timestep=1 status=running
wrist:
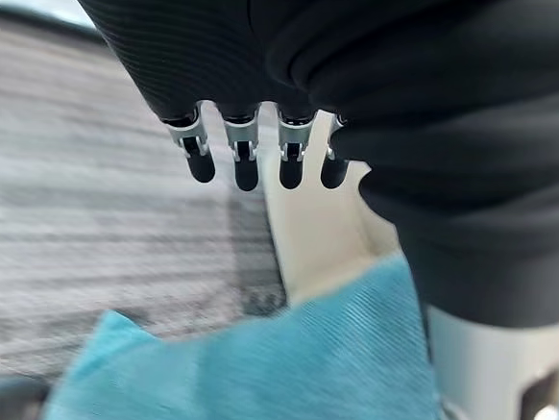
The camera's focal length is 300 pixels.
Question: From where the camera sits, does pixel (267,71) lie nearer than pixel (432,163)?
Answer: No

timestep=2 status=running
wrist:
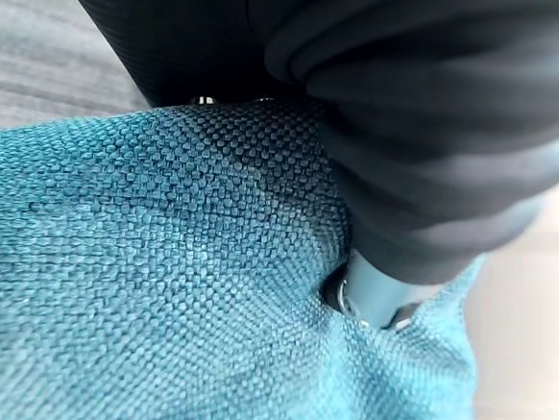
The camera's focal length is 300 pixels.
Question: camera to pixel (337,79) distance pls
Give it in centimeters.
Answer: 7.0 cm

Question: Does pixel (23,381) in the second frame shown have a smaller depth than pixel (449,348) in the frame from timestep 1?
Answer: No

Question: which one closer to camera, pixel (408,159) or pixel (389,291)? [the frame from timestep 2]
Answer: Pixel (408,159)

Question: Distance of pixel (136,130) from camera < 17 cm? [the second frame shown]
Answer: Yes

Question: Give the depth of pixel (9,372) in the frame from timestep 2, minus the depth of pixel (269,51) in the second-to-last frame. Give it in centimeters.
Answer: 2.3 cm

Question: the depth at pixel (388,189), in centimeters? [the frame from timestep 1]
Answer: 6.7 cm

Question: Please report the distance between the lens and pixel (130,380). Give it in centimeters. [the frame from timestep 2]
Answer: 9.0 cm

